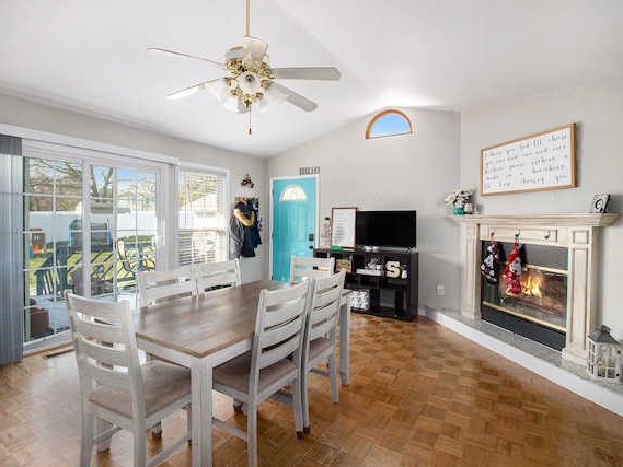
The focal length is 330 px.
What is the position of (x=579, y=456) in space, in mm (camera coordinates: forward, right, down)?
(1861, 1475, 1230)

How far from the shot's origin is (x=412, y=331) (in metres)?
3.88

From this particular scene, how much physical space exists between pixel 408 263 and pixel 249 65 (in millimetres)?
3231

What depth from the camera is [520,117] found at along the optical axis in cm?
339

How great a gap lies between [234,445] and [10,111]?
3.26 metres

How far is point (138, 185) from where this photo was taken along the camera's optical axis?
3929 millimetres

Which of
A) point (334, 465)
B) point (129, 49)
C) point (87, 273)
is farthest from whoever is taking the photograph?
point (87, 273)

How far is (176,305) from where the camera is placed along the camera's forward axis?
6.80 ft

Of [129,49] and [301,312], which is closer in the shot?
[301,312]

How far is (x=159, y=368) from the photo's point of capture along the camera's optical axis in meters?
1.77

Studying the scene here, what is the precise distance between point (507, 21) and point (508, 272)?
7.28ft

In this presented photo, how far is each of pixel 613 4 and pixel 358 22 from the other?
153 cm

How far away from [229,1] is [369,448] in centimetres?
305

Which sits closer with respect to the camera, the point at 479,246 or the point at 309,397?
the point at 309,397

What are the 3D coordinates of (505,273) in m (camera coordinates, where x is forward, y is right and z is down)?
(3.39, 1.95, 0.41)

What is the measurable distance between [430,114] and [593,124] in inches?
77.5

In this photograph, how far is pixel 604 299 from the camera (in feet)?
8.56

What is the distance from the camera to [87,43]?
2.40 m

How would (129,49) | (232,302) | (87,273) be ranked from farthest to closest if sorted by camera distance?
(87,273) → (129,49) → (232,302)

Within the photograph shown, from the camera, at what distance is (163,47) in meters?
2.65

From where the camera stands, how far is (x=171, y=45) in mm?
2653

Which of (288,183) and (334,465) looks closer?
(334,465)

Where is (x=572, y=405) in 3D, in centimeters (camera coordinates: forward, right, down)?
(238, 183, 121)
